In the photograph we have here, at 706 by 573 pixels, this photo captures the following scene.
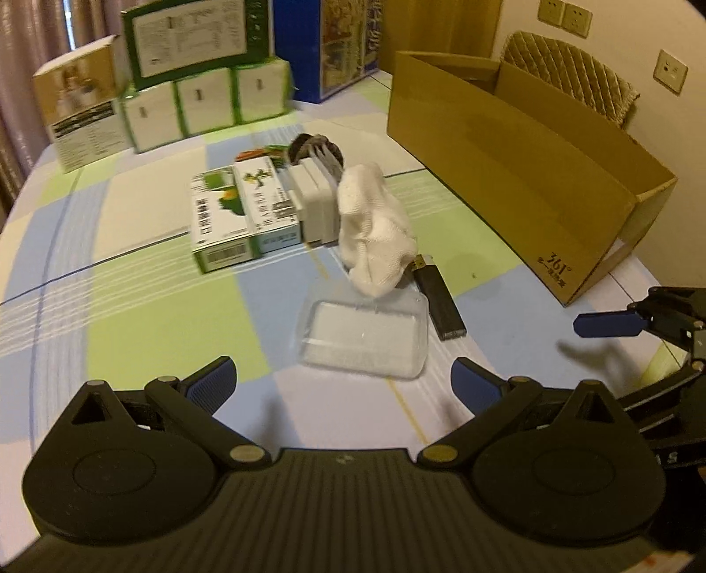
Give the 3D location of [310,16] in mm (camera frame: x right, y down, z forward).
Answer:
(-52, -407, 387)

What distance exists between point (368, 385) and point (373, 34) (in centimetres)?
69.0

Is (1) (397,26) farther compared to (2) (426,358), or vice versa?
(1) (397,26)

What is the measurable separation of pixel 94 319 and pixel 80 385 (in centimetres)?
6.4

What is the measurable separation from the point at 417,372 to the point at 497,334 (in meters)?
0.08

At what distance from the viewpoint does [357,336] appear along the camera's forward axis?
238 mm

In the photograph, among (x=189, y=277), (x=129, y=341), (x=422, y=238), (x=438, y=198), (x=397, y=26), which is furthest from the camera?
(x=397, y=26)

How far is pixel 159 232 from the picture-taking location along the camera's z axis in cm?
29.9

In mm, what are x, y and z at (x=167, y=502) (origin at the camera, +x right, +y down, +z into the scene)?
(-31, 39, 42)

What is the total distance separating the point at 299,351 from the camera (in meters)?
0.23

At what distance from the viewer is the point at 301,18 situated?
15.51 inches

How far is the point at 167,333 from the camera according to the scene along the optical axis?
229 millimetres

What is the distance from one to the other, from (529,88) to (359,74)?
0.35 m

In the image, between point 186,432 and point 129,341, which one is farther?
point 129,341

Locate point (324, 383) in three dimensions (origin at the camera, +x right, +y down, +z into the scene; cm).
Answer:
(-1.3, 6.9, 21.3)

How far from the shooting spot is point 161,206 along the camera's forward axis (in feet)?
1.06

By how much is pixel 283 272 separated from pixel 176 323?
0.10 m

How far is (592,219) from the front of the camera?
20.3 centimetres

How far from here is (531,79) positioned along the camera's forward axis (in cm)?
37.2

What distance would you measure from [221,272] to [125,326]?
98 millimetres

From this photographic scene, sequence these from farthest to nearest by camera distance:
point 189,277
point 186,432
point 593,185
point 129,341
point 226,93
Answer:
point 226,93 > point 189,277 > point 129,341 > point 593,185 > point 186,432

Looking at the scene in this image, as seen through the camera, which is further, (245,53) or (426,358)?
(245,53)

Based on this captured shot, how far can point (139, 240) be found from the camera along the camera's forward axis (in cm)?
29.0
